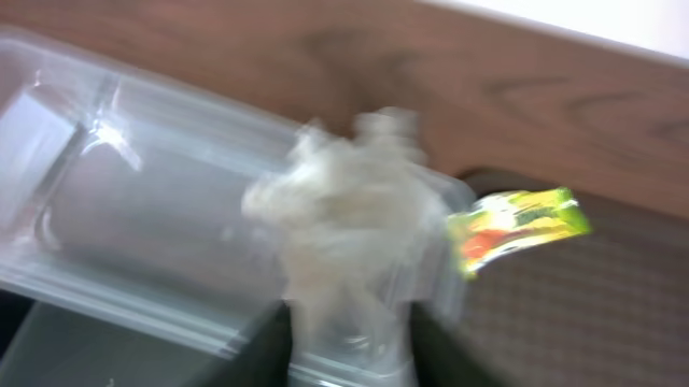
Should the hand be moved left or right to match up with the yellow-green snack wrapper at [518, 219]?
right

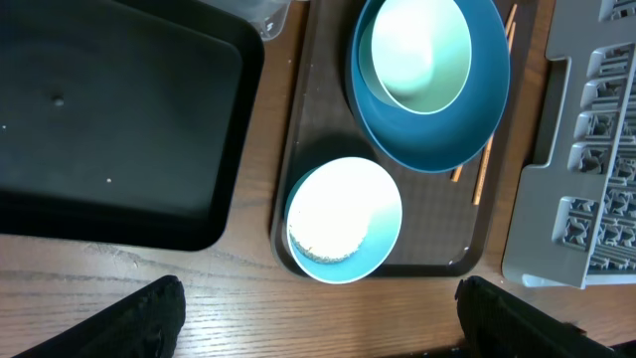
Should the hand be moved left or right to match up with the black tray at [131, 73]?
left

